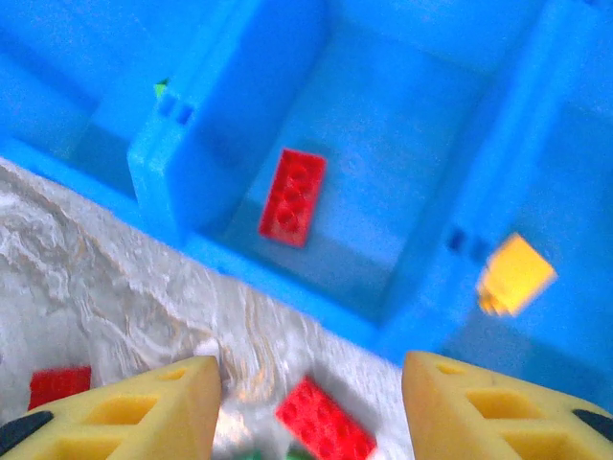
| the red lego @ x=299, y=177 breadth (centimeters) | 3.4 |
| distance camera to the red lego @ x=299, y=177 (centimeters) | 26.9 |
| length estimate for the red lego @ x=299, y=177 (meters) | 0.065 |
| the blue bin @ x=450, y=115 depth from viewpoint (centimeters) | 28.4 |
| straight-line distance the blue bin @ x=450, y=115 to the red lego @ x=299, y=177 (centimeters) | 12.6 |
